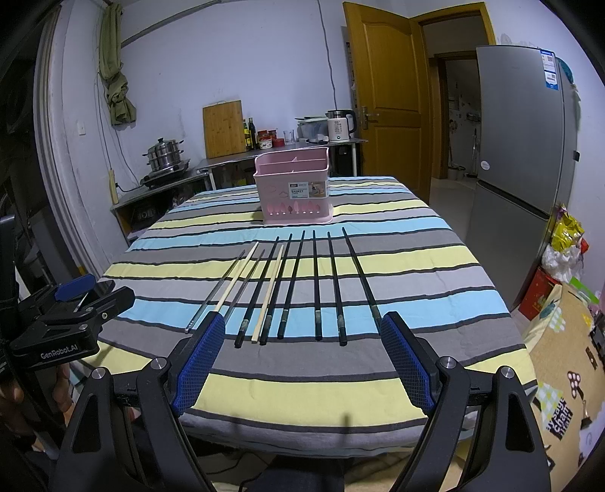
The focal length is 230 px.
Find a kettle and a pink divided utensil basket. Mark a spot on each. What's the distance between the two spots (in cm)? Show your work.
Kettle: pixel (339, 130), depth ≈ 143.3 cm
Pink divided utensil basket: pixel (293, 185), depth ≈ 43.4 cm
Offset across the image ≈ 77.1 cm
Depth offset = 143.3 - 43.4 = 99.9 cm
Total distance = √(offset across the image² + depth offset²) = √(77.1² + 99.9²) = 126.2 cm
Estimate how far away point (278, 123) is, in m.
1.691
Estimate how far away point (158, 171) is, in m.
1.295
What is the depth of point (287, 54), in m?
1.396
